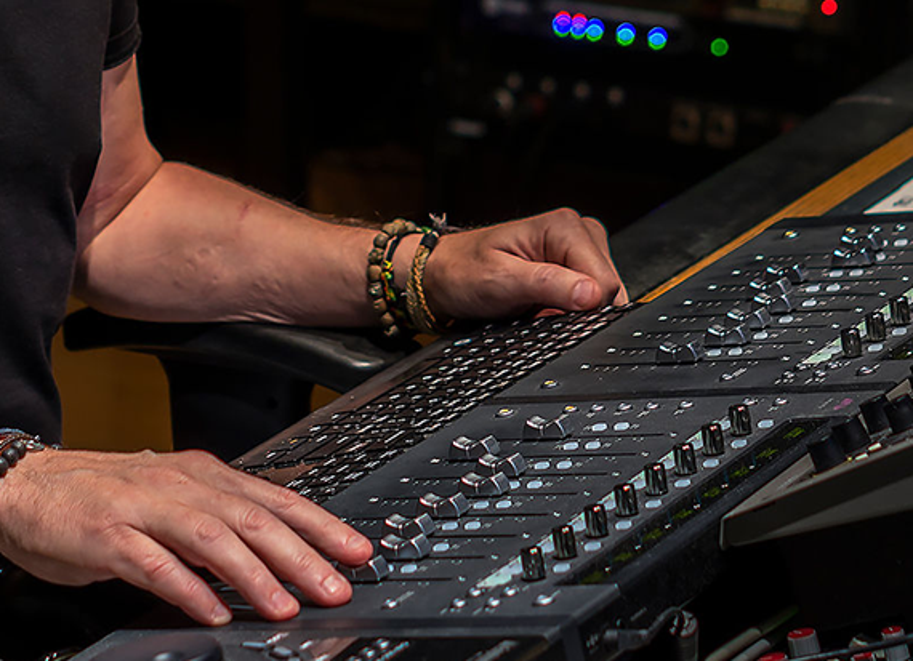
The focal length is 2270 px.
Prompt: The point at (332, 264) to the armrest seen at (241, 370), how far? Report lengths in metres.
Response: ~0.09 m.

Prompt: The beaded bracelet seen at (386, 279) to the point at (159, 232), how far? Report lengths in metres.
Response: ~0.17 m.

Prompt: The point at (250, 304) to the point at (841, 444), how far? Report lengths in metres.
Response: ~0.54 m.

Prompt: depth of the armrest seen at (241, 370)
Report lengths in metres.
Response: ~1.44 m.

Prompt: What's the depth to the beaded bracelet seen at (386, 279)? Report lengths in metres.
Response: ~1.45 m.

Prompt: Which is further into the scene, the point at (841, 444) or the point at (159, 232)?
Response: The point at (159, 232).

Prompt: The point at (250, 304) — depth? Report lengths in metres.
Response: ~1.47 m.

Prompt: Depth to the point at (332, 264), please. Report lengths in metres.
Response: ~1.47 m.

